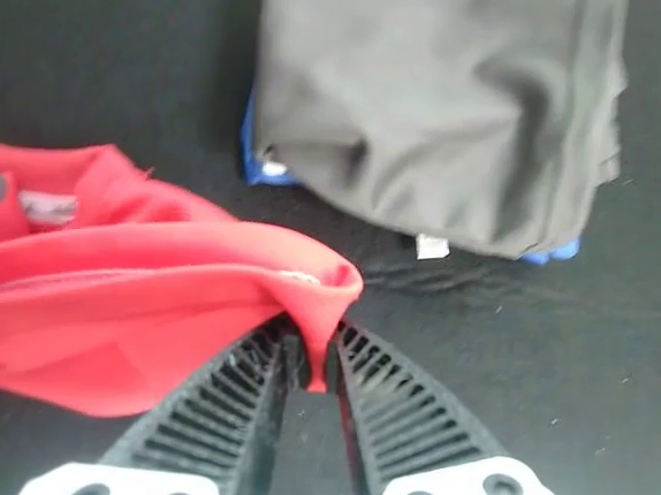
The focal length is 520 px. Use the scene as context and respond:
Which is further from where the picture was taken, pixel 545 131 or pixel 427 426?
pixel 545 131

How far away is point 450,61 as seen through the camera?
0.838 feet

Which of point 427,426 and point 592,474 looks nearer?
point 427,426

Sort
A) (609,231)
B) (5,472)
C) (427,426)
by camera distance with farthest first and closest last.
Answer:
(609,231), (5,472), (427,426)

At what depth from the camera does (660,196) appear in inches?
13.09

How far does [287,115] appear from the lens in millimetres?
227

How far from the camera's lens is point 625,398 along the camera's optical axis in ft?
0.933

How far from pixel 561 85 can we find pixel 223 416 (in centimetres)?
23.2

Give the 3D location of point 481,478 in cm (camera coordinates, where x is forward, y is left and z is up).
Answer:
(7.7, -2.3, -3.4)

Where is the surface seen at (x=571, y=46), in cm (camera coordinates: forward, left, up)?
(25.1, -11.8, 9.9)

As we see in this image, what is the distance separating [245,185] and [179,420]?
18.9 cm

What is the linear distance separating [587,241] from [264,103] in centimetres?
21.0

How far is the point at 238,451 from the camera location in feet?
0.287

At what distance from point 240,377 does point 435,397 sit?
39mm

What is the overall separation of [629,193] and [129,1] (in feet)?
1.047

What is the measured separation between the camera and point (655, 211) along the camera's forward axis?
328mm

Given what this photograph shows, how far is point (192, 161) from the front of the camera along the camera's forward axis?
0.881 ft

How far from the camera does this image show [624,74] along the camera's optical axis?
357mm

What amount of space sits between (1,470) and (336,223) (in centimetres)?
18.0

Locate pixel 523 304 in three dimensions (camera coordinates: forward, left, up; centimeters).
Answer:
(28.7, -10.8, -3.2)

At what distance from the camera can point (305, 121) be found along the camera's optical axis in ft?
0.740

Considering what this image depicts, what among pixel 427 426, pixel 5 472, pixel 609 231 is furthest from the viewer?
pixel 609 231

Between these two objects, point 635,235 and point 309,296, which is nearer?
point 309,296
